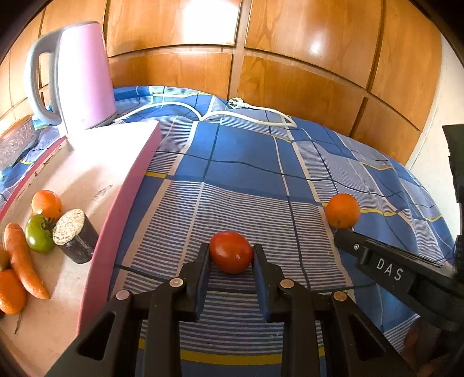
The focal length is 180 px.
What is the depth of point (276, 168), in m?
0.23
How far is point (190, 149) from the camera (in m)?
0.23
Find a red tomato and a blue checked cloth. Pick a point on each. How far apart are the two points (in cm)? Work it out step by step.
Red tomato: at (231, 252), depth ≈ 10.5 cm
Blue checked cloth: at (246, 162), depth ≈ 22.5 cm
Offset across the image ≈ 8.4 cm
Depth offset = 22.5 - 10.5 = 12.0 cm
Total distance = √(offset across the image² + depth offset²) = √(8.4² + 12.0²) = 14.6 cm
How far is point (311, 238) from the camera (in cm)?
15.3
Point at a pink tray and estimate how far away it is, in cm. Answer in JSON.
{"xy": [116, 208], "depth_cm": 10.8}
